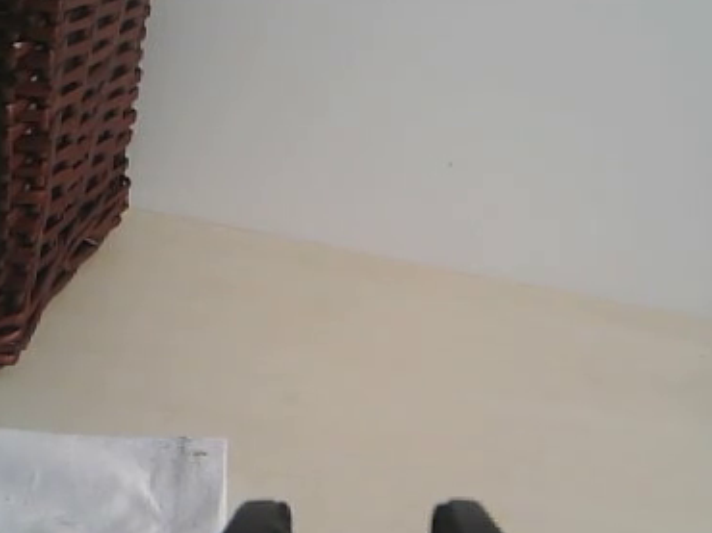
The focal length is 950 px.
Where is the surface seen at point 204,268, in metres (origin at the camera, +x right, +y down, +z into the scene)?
(-0.099, 0.001, 0.619)

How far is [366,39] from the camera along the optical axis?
627 millimetres

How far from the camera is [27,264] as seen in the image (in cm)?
45.8

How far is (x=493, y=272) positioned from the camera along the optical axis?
2.309 ft

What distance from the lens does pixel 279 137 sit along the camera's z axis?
26.02 inches

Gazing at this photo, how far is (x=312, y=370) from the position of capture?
528 mm

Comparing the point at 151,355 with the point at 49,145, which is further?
the point at 151,355

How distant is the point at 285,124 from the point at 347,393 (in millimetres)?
223

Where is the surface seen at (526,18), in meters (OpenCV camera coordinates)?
(0.109, -0.159, 0.617)

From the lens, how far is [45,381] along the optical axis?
1.531 feet

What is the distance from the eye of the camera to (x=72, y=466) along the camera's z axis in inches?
16.18

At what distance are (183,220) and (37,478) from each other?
1.014 feet

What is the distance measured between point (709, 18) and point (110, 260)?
409 millimetres

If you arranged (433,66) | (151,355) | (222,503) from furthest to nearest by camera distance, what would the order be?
(433,66), (151,355), (222,503)

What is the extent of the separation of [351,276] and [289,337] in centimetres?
11.2

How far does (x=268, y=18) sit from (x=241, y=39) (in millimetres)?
23

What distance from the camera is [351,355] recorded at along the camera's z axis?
55.3cm

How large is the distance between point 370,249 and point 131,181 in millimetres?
177

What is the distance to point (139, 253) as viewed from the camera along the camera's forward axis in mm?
619

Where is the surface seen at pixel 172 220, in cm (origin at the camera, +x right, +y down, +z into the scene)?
(-13.1, -3.3, 67.8)

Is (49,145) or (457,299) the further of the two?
(457,299)

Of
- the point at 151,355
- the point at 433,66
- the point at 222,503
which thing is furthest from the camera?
the point at 433,66

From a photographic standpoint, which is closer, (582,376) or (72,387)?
(72,387)
